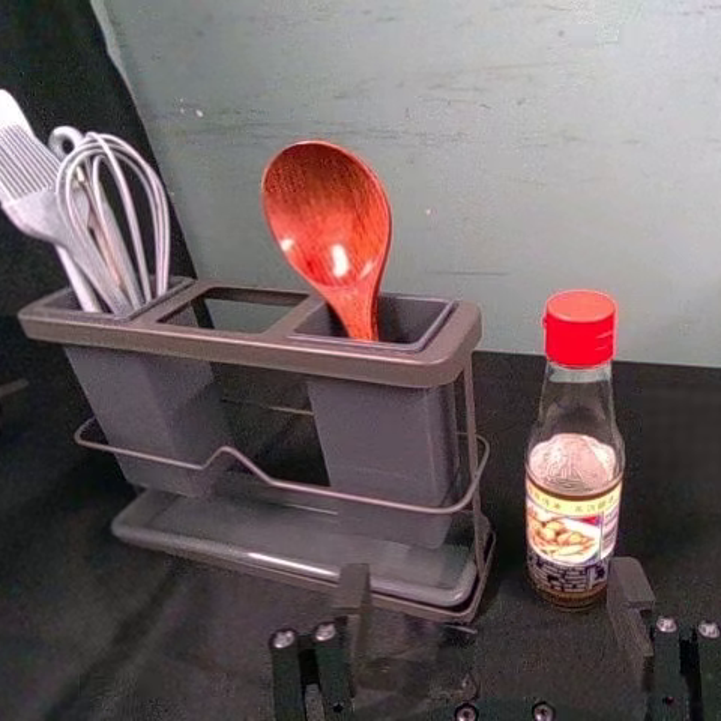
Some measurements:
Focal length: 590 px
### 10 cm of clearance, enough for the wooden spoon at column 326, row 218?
yes

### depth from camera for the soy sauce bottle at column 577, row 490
approx. 275 mm

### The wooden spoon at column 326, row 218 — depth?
approx. 282 mm

